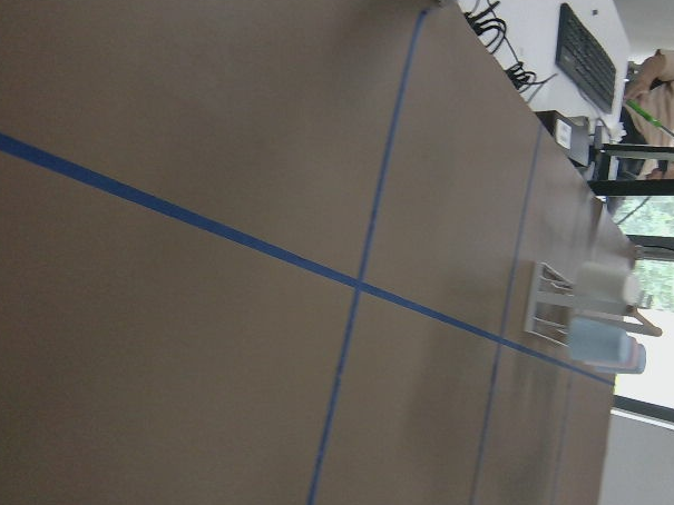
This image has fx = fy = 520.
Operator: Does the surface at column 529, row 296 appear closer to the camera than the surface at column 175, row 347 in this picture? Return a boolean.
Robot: False
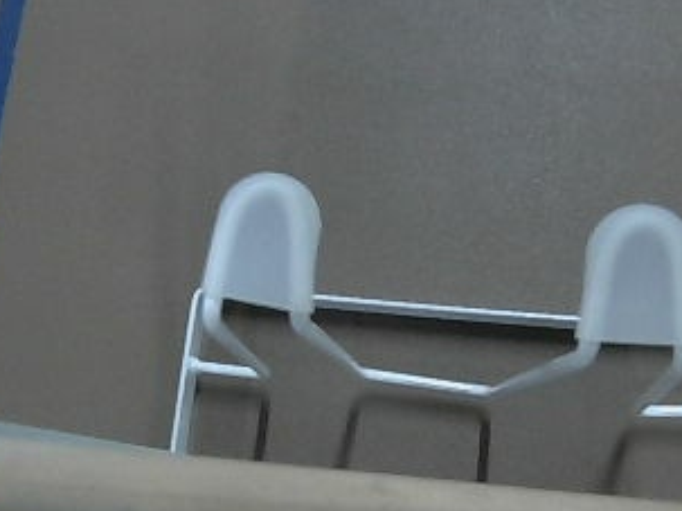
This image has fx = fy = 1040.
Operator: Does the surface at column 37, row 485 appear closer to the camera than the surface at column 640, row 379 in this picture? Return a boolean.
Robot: True
